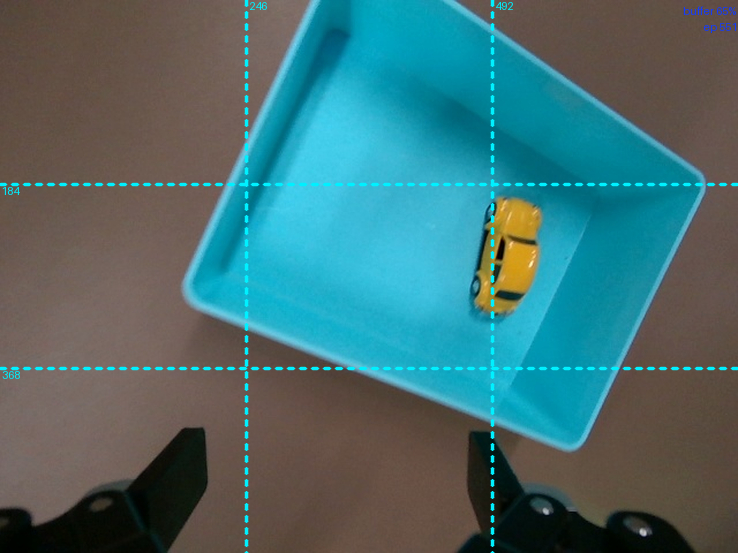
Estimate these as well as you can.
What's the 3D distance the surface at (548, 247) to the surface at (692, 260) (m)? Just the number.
0.181
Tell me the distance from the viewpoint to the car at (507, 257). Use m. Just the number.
0.386
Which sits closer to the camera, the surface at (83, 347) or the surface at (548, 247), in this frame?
surface at (83, 347)
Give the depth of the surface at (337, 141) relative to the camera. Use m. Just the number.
0.374
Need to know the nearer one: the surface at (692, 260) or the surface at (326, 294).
surface at (326, 294)
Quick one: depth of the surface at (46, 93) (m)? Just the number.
0.319
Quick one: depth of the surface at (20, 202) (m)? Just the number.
0.323
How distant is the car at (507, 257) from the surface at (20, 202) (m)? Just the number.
0.382
